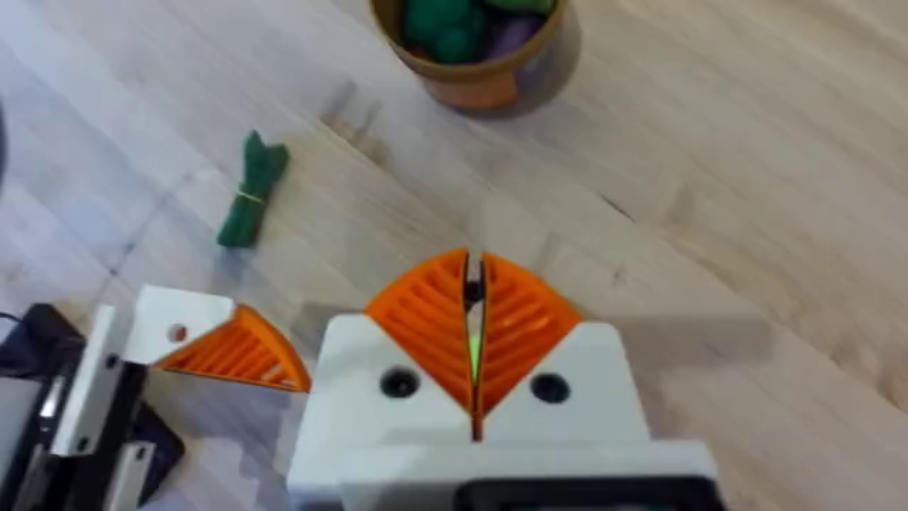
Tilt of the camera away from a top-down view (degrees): 12 deg
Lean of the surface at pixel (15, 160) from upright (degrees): 90 deg
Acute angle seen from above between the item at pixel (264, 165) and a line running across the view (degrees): 71 deg
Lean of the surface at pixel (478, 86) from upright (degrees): 2 deg
